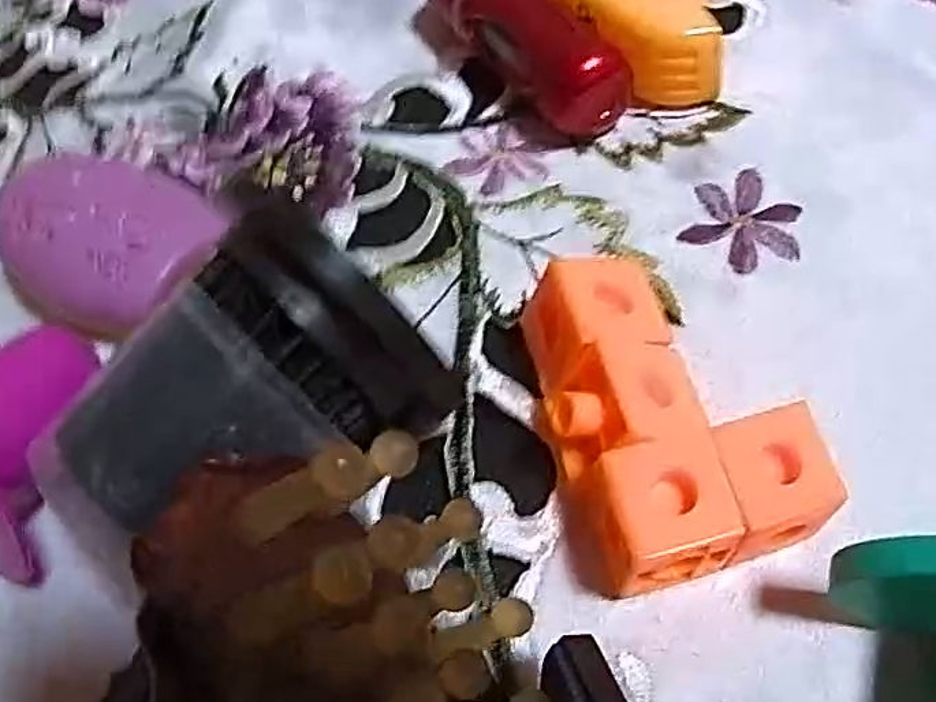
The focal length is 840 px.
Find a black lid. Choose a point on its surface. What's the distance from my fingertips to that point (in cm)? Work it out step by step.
Where the fingertips would meet: at (374, 664), depth ≈ 12.9 cm
Black lid: at (339, 310), depth ≈ 12.6 cm
Ahead = object depth − fingertip depth = 12.6 − 12.9 = -0.3 cm
Right of the fingertips ≈ -0.5 cm
Down from the fingertips ≈ -5.5 cm
Total distance = √(ahead² + right² + down²) = √((-0.3)² + (-0.5)² + (-5.5)²) = 5.5 cm
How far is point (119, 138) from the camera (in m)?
0.23
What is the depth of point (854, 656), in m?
0.13
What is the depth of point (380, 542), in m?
0.10
